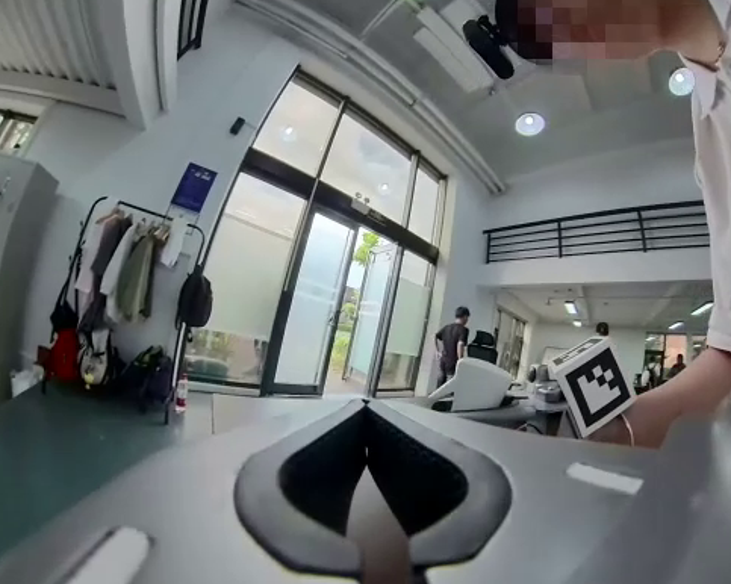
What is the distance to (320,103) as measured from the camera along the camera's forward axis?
275.4cm

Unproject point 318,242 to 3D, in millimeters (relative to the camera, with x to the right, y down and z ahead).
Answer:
(-590, -620, 2814)

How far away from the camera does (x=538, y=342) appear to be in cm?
600.6

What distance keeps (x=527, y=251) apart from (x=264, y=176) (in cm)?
462.9

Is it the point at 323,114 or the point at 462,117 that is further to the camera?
the point at 462,117

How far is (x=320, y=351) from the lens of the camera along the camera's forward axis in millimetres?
2862

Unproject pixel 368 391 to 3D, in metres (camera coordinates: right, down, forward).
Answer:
(0.044, 1.467, 3.226)

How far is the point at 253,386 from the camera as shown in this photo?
2.349 meters

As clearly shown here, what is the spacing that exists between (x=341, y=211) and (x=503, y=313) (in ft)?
16.631

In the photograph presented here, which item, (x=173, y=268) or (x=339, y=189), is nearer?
(x=173, y=268)

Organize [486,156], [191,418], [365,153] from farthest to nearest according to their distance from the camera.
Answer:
[486,156] → [365,153] → [191,418]

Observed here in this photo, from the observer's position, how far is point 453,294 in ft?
13.172

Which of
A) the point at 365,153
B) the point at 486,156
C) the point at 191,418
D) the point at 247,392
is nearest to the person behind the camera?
the point at 191,418

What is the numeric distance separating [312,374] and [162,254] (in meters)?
2.126

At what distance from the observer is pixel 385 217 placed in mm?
3317

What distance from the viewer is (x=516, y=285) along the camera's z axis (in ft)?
12.637

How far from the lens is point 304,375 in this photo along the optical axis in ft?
8.994

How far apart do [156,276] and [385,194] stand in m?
3.157

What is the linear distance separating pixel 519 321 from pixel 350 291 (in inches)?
217.88

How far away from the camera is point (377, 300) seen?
3.619 m

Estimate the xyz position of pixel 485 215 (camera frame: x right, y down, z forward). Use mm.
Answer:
(2717, -1742, 4727)

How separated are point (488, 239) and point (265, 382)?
4961mm
